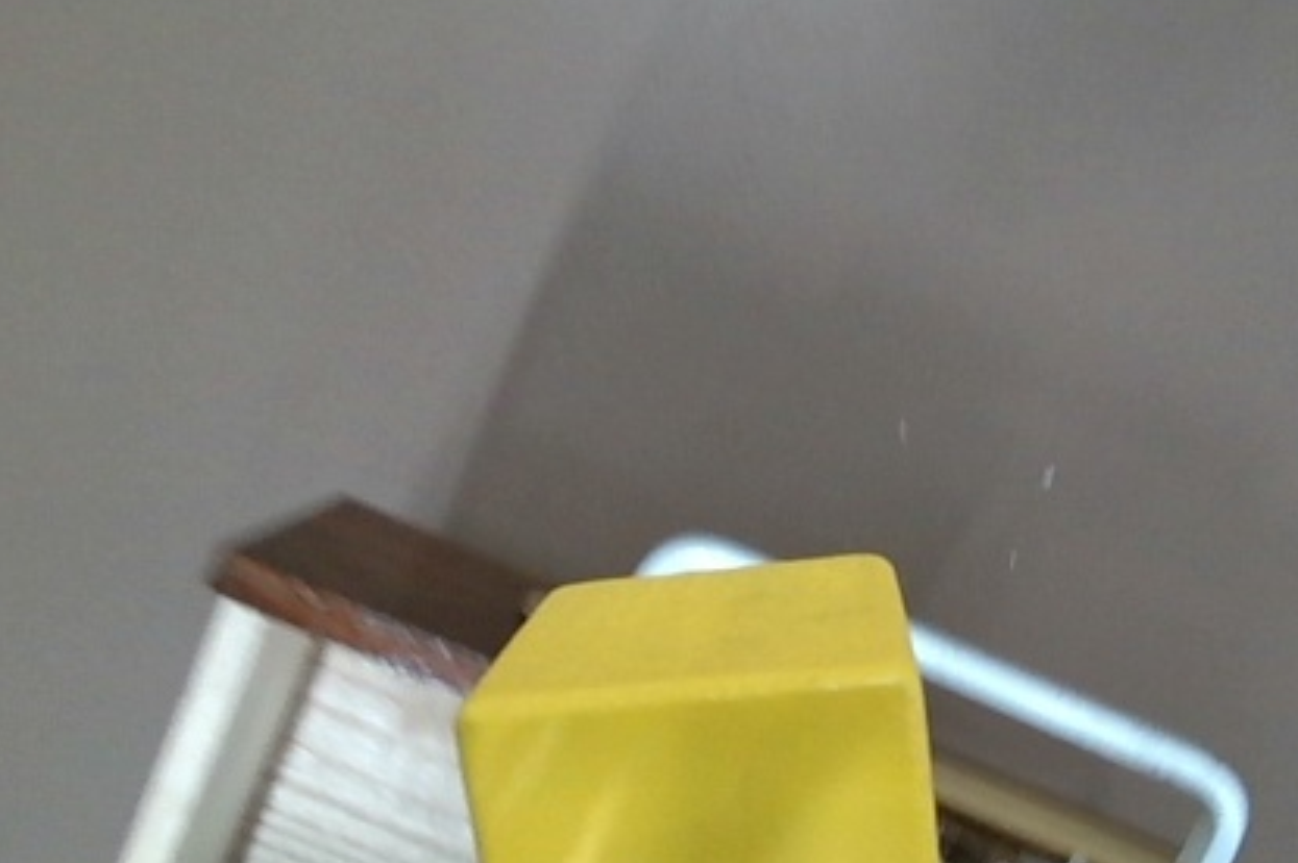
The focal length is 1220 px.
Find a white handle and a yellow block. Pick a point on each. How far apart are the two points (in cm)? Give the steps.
White handle: at (961, 670), depth ≈ 28.8 cm
Yellow block: at (699, 758), depth ≈ 12.0 cm
Gap across the image ≈ 4.8 cm
Depth gap = 28.8 - 12.0 = 16.8 cm
Straight-line distance = √(gap across the image² + depth gap²) = √(4.8² + 16.8²) = 17.5 cm
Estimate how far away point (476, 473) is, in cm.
42.2
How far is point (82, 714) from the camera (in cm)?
43.2
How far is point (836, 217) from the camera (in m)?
0.41
